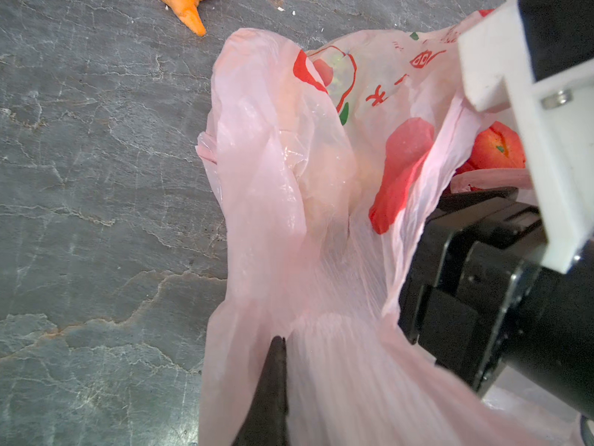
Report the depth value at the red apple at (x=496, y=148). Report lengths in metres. about 0.21 metres
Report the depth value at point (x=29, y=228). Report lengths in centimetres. about 15 centimetres
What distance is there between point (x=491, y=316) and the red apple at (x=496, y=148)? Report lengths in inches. about 7 inches
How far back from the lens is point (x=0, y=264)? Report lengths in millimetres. about 144 millimetres
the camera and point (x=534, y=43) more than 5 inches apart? no
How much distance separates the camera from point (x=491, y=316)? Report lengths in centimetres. about 8 centimetres
